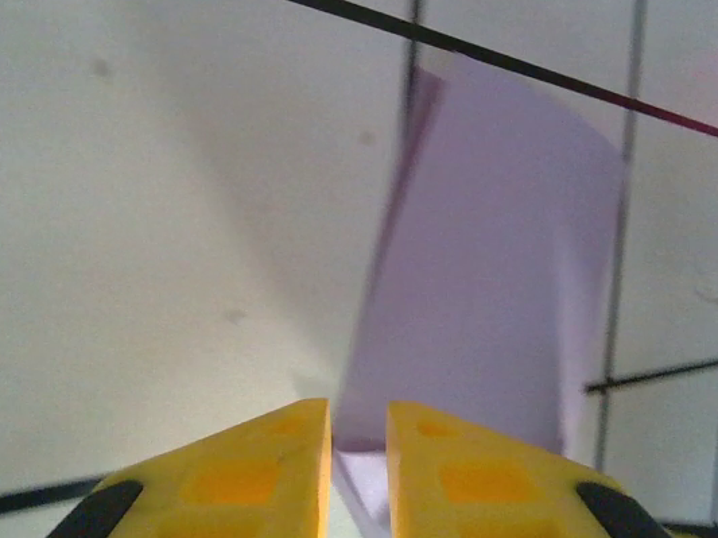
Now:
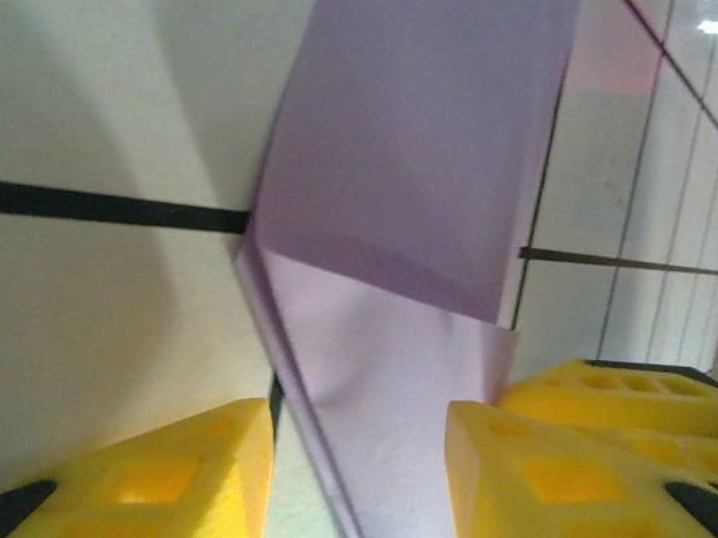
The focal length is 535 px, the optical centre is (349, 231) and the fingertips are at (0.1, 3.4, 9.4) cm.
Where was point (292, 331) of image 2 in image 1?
[375, 514]
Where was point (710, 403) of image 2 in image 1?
out of view
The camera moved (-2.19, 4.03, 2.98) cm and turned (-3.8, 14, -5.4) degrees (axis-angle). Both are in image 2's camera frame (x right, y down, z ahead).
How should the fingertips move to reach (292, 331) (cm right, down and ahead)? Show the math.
Same point in image 1: (375, 514)
Lens distortion: small
Without the rotation = (375, 514) rotated by (3.8, -14, 5.4) degrees = (219, 471)
Parallax in y = 471 − 331 = 140 px
Pixels from centre = 471 − 231 = 240 px
Depth = (focal length × move down − pixels from centre × move ahead) ÷ parallax = (535 × 4.03 − 240 × 2.98) ÷ 140 = (2156.05 − 715.2) ÷ 140 = 1440.85 ÷ 140 = 10.3 cm
Right of the camera = (x − centre x) × depth ÷ focal length = (292 − 349) × 10.3 ÷ 535 = -1.1 cm
Down from the camera = (y − centre y) × depth ÷ focal length = (331 − 231) × 10.3 ÷ 535 = 1.9 cm
Offset = (right, down, depth) − fingertips = (-1.1, 1.9, 10.3) − (0.1, 3.4, 9.4) = (-1.2, -1.5, 0.9) cm
If I closed now, would that point be between the fingertips? maybe
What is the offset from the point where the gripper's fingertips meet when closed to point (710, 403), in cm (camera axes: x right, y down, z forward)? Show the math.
Same point in image 1: out of view, so can't triangulate
Depth ≈ 13.9 cm
Right of the camera ≈ 9.5 cm
Down from the camera ≈ 4.6 cm
Offset = (right, down, depth) − fingertips = (9.5, 4.6, 13.9) − (0.1, 3.4, 9.4) = (9.4, 1.2, 4.5) cm
If I closed now, would that point be between the fingertips? no
